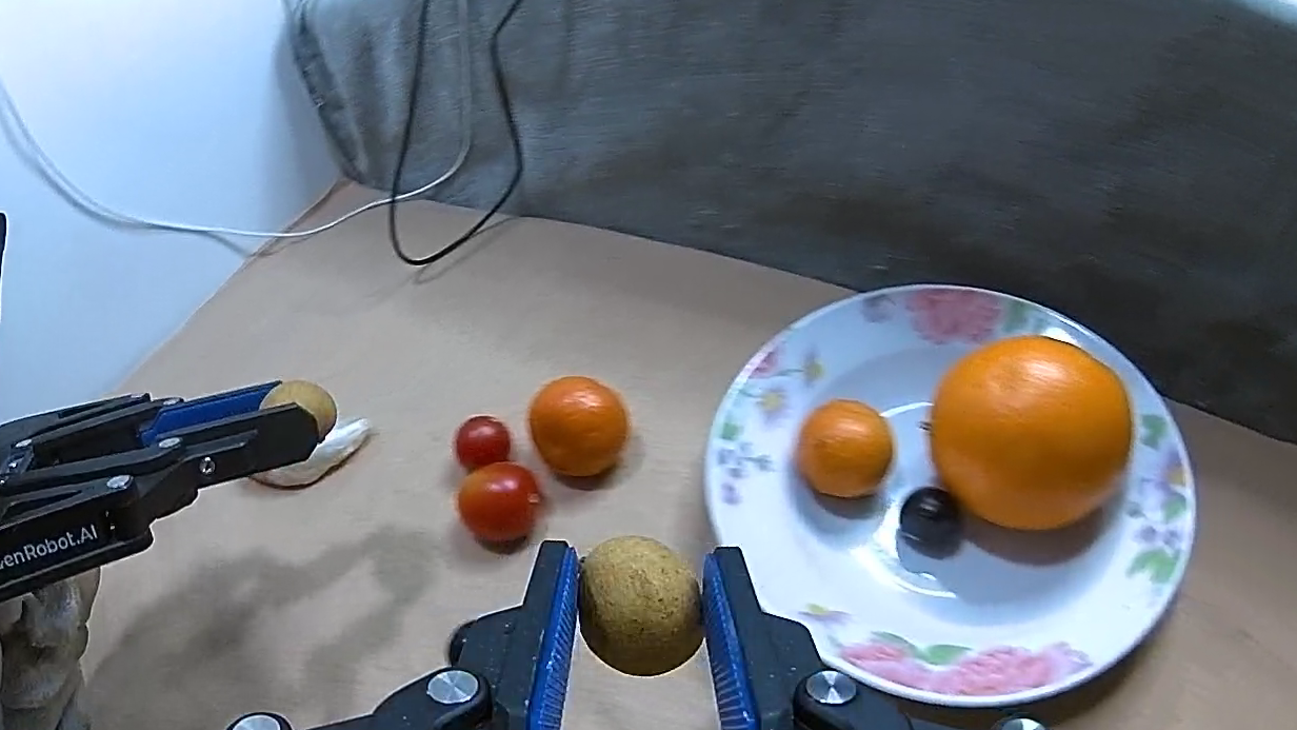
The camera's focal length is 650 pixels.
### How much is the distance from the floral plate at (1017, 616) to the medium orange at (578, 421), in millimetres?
174 millimetres.

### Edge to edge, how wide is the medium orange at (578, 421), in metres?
0.039 metres.

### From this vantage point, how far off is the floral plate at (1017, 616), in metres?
0.176 metres.

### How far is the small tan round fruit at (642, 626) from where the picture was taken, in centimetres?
11.2 centimetres.

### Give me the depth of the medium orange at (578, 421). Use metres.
0.248 metres.

